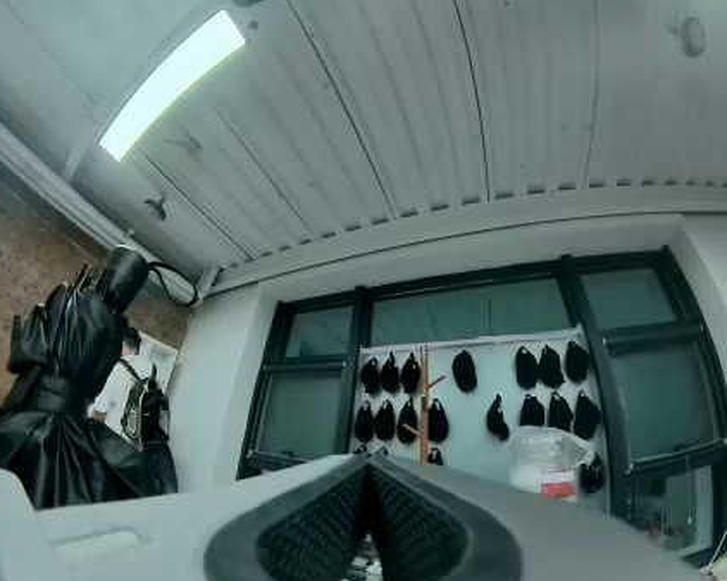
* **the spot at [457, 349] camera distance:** 1.705 metres
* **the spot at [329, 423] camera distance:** 1.727 metres
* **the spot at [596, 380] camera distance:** 1.161 metres
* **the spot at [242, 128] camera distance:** 1.514 metres
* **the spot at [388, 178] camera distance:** 1.765 metres
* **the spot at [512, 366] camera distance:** 1.482 metres
